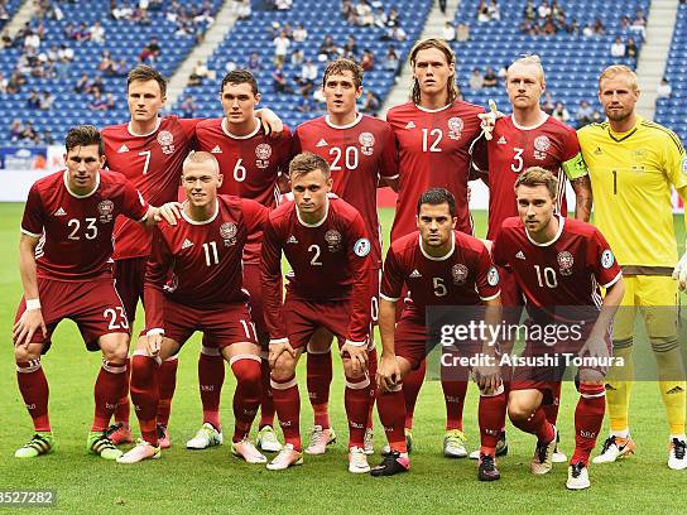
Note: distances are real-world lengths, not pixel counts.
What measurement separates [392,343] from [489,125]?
1558 mm

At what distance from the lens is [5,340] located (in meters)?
11.4

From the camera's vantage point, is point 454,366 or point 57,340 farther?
point 57,340

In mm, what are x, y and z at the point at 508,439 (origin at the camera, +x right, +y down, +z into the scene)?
(1076, 1191, 7837)

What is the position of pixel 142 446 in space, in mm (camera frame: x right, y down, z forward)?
(-1202, 1126, 7185)

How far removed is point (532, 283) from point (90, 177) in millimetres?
2685

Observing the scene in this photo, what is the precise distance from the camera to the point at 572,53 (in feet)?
105

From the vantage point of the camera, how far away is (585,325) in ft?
22.4

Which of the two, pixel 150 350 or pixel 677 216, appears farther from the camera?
pixel 677 216

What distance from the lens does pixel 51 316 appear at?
733 centimetres

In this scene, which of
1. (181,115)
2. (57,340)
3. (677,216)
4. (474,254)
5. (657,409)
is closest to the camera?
(474,254)

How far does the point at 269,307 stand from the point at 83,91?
2847 centimetres

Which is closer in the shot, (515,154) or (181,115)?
(515,154)

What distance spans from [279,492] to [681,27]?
28.2m

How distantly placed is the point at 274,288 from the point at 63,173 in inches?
59.4

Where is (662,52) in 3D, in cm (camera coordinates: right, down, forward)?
(848, -545, 3187)

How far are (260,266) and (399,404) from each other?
1160 millimetres

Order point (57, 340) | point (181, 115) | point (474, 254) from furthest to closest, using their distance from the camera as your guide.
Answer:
point (181, 115) → point (57, 340) → point (474, 254)

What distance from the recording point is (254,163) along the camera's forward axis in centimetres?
780

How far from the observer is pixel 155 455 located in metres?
7.25

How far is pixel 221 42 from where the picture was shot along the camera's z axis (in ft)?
115

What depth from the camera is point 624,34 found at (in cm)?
3191

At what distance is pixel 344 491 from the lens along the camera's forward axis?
6481 mm
